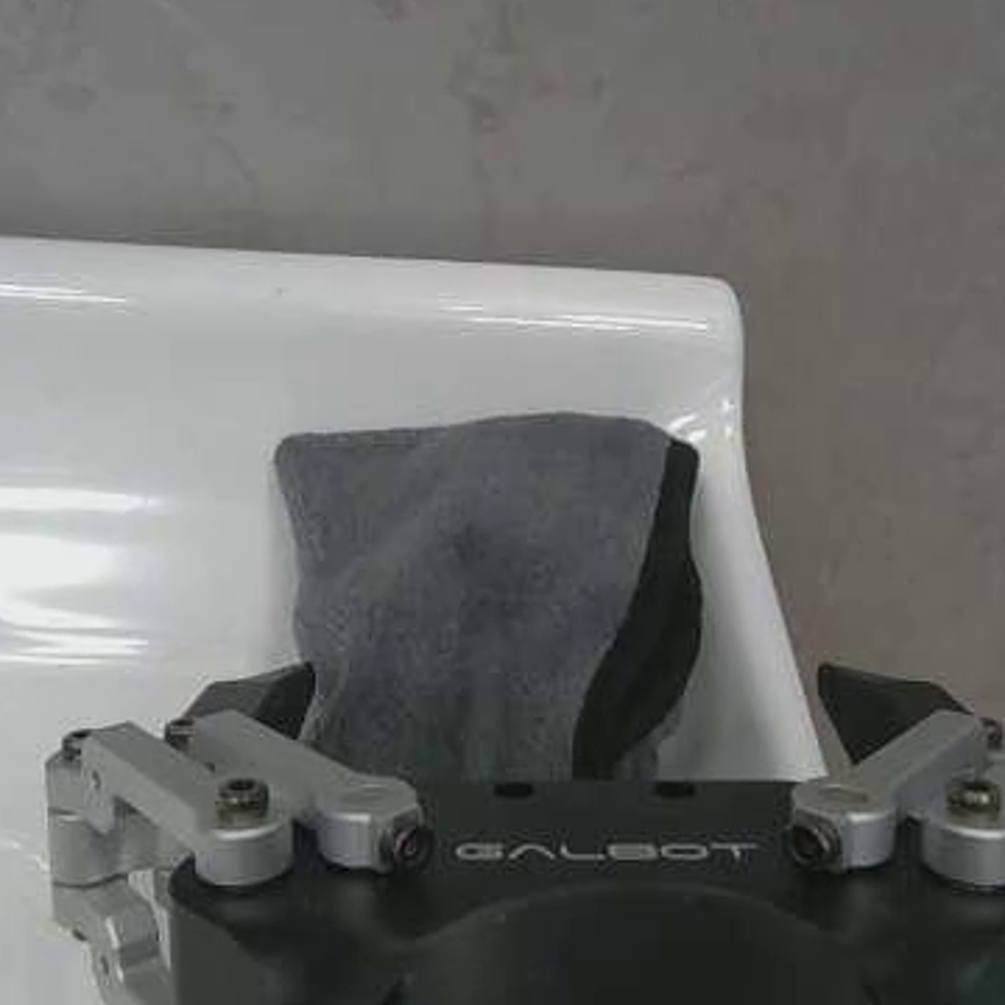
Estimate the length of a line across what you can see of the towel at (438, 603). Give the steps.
Actual span ≈ 8.6 cm
Edge pixels: (293, 611), (700, 590)
Span in pixels = √((700 - 293)² + (611 - 590)²) = 408 px
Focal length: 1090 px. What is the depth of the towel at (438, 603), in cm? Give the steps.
Depth = focal length · actual span / span in pixels = 1090 · 8.6 / 408 = 23.0 cm
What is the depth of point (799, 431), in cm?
37.1
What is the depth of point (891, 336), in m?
0.34
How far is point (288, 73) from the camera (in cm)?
26.6
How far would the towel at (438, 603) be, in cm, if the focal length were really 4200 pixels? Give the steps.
Depth = focal length · actual span / span in pixels = 4200 · 8.6 / 408 = 88.5 cm
